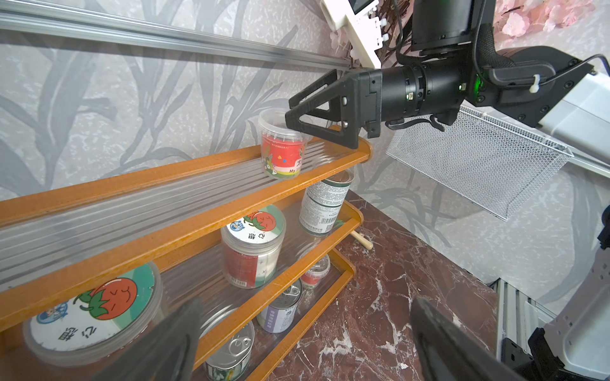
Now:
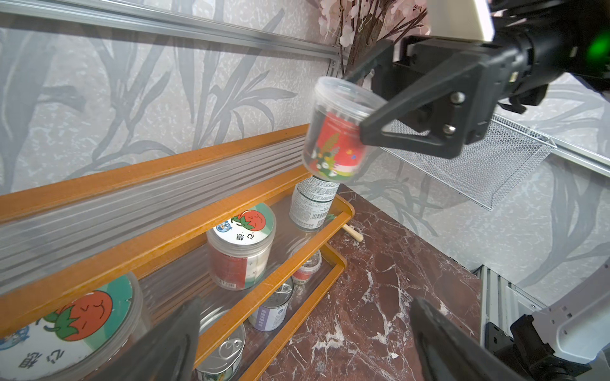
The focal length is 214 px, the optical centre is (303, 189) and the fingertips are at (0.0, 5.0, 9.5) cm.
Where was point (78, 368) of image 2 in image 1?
[108, 344]
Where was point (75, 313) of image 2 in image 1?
[106, 296]
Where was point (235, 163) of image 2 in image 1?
[248, 167]
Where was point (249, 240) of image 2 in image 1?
[260, 239]
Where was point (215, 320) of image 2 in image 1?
[226, 316]
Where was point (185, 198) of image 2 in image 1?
[201, 198]
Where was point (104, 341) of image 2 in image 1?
[130, 322]
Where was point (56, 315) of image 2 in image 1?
[90, 297]
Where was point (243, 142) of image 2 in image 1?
[257, 148]
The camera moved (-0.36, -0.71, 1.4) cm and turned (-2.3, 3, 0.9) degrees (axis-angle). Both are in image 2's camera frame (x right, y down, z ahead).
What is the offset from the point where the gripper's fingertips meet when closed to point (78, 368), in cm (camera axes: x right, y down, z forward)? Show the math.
Same point in image 1: (108, 344)
Lens distortion: small
Without the rotation = (108, 344) rotated by (2.3, -3, -0.9) degrees = (95, 342)
Shift in y = 342 - 368 = -26 px
Pixels from centre = 342 - 189 = 153 px
Depth = (focal length * move down - pixels from centre * move ahead) / shift = (214 * (-0.71) - 153 * 1.4) / (-26) = (-151.94 - 214.2) / (-26) = -366.14 / (-26) = 14.1 cm
Right of the camera: about -14.9 cm
Down from the camera: about 11.1 cm
Offset = (right, down, depth) - fingertips = (-14.9, 11.1, 14.1) - (0.0, 5.0, 9.5) = (-14.9, 6.1, 4.6) cm
Between the fingers? no
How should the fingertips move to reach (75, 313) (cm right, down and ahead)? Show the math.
Same point in image 1: (106, 296)
Lens distortion: small
Without the rotation = (106, 296) rotated by (2.3, -3, -0.9) degrees = (90, 294)
Shift in y = 294 - 313 = -19 px
Pixels from centre = 294 - 189 = 105 px
Depth = (focal length * move down - pixels from centre * move ahead) / shift = (214 * (-0.71) - 105 * 1.4) / (-19) = (-151.94 - 147) / (-19) = -298.94 / (-19) = 15.7 cm
Right of the camera: about -16.8 cm
Down from the camera: about 8.5 cm
Offset = (right, down, depth) - fingertips = (-16.8, 8.5, 15.7) - (0.0, 5.0, 9.5) = (-16.8, 3.5, 6.2) cm
Between the fingers? no
